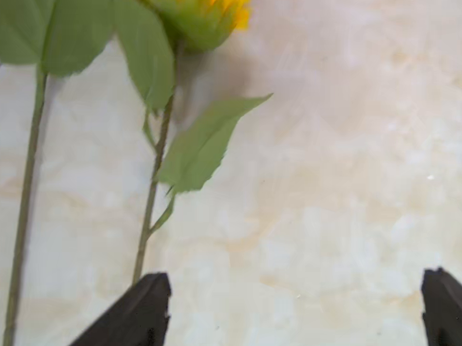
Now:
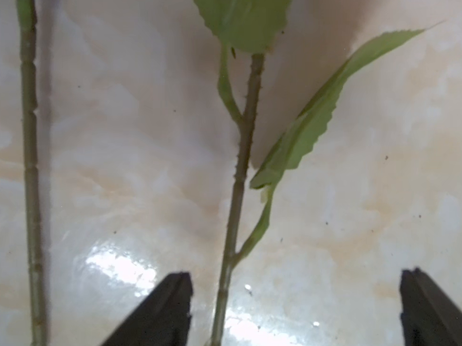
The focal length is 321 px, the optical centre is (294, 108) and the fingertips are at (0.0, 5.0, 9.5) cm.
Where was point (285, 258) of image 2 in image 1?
[193, 254]
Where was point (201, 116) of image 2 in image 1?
[139, 157]
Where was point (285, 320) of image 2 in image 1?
[193, 302]
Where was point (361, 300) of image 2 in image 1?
[250, 286]
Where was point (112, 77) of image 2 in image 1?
[83, 135]
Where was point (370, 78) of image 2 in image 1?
[248, 133]
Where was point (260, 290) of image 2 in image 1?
[175, 278]
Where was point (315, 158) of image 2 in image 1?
[214, 184]
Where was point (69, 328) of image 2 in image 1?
[34, 305]
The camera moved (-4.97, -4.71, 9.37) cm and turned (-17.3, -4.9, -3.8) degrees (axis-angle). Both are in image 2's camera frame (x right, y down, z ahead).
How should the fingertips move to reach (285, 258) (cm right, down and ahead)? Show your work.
Match in image 1: (193, 254)
Lens distortion: small
Corrected for the turn = (193, 254) rotated by (17.3, 4.9, 3.8) degrees = (224, 141)
Parallax in y = 141 - 258 = -117 px
Pixels from centre = 141 - 108 = 33 px
Depth = (focal length · move down - pixels from centre · move ahead) / parallax = (321 · (-4.71) - 33 · 9.37) / (-117) = (-1511.91 - 309.21) / (-117) = -1821.12 / (-117) = 15.6 cm
Right of the camera ≈ -0.4 cm
Down from the camera ≈ 6.9 cm
From the fingertips = (right, down, depth) - fingertips = (-0.4, 6.9, 15.6) - (0.0, 5.0, 9.5) = (-0.4, 1.9, 6.1) cm
Between the fingers? no
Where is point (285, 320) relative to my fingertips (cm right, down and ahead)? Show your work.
Match in image 1: (193, 302)
Lens distortion: small
Corrected for the turn = (193, 302) rotated by (17.3, 4.9, 3.8) degrees = (224, 179)
Parallax in y = 179 - 320 = -141 px
Pixels from centre = 179 - 108 = 71 px
Depth = (focal length · move down - pixels from centre · move ahead) / parallax = (321 · (-4.71) - 71 · 9.37) / (-141) = (-1511.91 - 665.27) / (-141) = -2177.18 / (-141) = 15.4 cm
Right of the camera ≈ -0.5 cm
Down from the camera ≈ 9.5 cm
From the fingertips = (right, down, depth) - fingertips = (-0.5, 9.5, 15.4) - (0.0, 5.0, 9.5) = (-0.5, 4.5, 5.9) cm
Between the fingers? no
